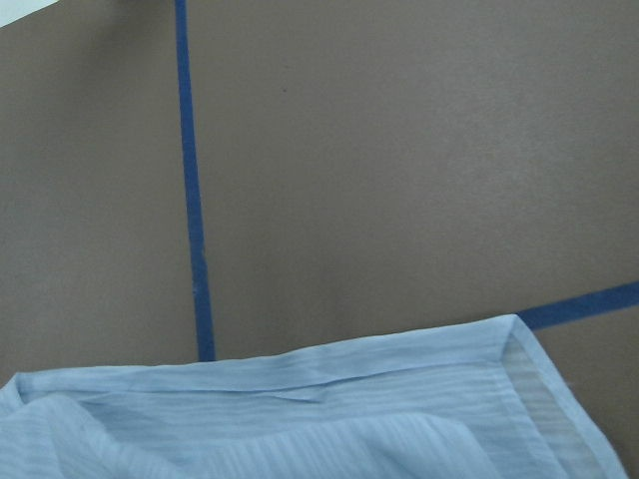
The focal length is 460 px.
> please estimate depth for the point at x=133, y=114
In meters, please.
Its depth is about 0.347 meters.
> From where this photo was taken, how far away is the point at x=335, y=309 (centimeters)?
I'd estimate 24.0 centimeters.
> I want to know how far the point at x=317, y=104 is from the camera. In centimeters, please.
Around 29.9 centimeters.
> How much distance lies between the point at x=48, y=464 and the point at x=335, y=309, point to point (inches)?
Close to 7.0 inches.
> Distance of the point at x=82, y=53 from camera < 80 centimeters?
Yes
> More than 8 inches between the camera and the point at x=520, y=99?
Yes
